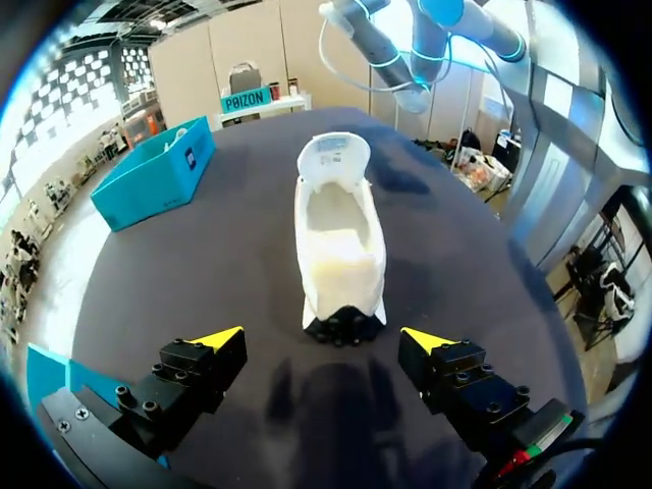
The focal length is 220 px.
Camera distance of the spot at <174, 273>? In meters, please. 0.295 meters
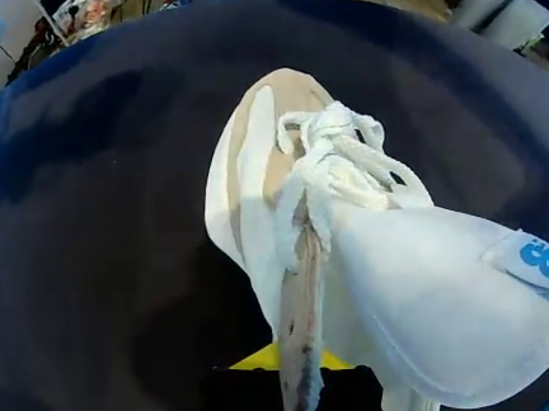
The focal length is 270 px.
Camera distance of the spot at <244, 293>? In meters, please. 0.198 meters
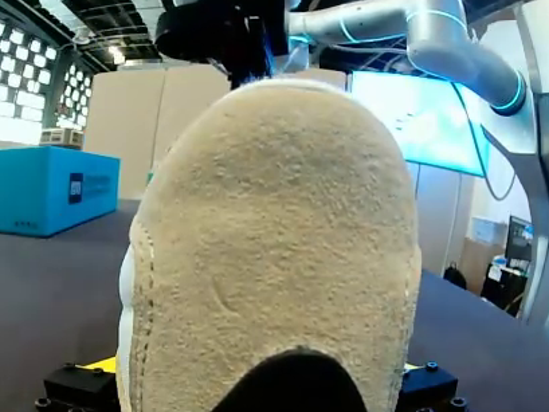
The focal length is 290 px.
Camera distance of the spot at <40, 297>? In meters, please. 0.166 meters
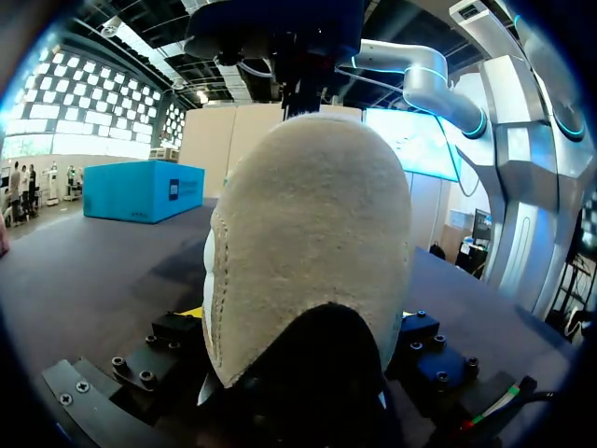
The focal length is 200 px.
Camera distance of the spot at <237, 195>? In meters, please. 0.064 meters
